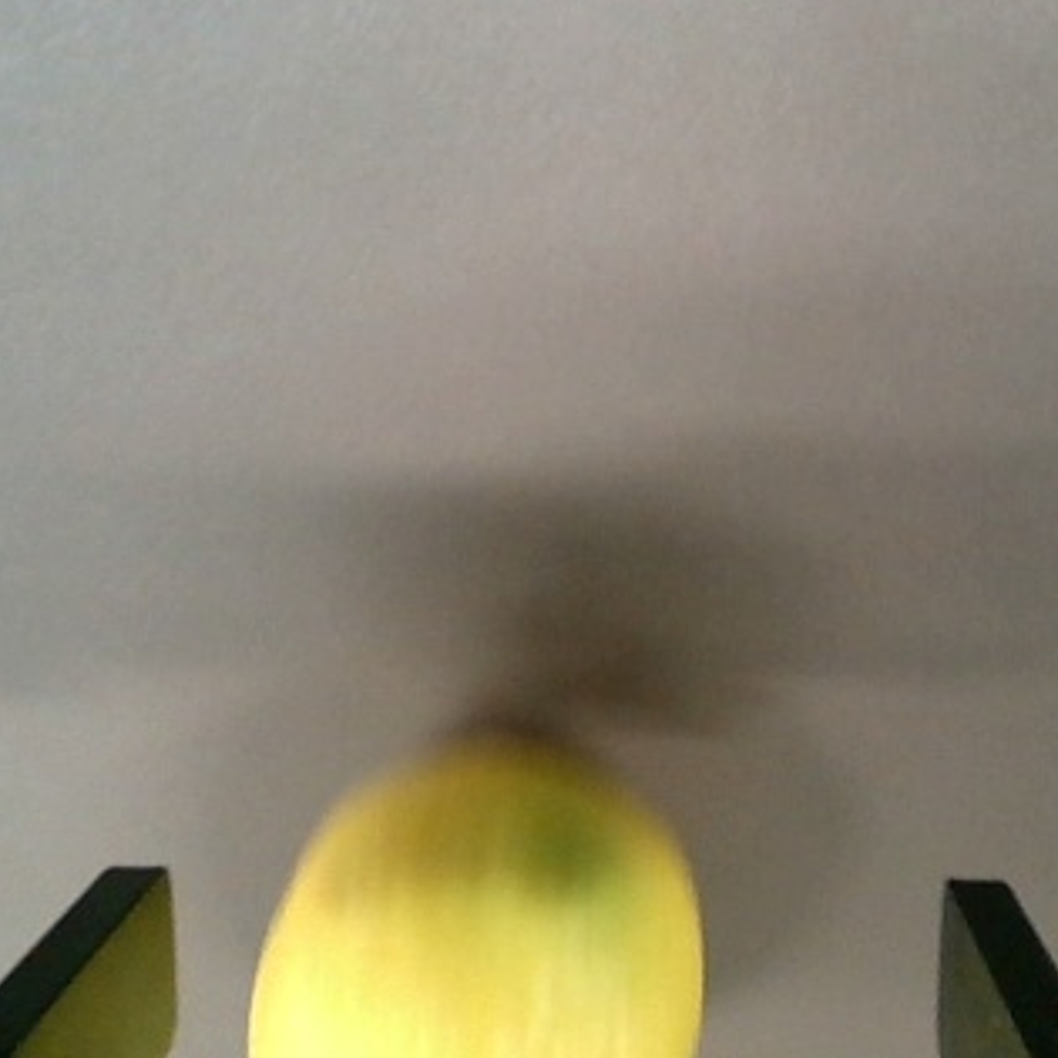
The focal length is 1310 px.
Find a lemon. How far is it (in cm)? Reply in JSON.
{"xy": [481, 995], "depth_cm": 15.7}
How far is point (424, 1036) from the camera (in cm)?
15.9
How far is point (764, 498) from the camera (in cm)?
18.4
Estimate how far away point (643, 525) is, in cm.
18.7
